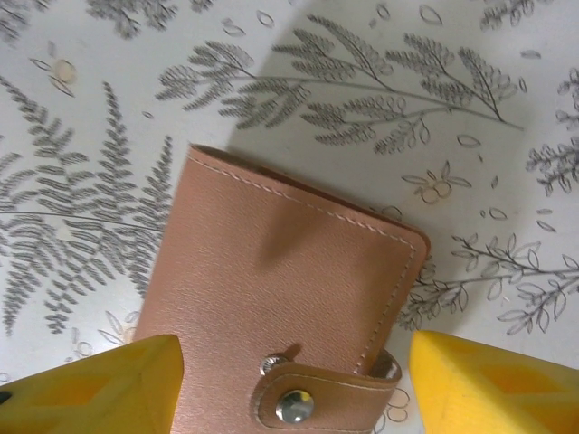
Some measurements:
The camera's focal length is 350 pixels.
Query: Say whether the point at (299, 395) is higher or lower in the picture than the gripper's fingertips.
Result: Lower.
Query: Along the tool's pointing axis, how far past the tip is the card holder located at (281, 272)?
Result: 1.2 centimetres forward.
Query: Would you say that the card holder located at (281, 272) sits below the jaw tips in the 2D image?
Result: No.
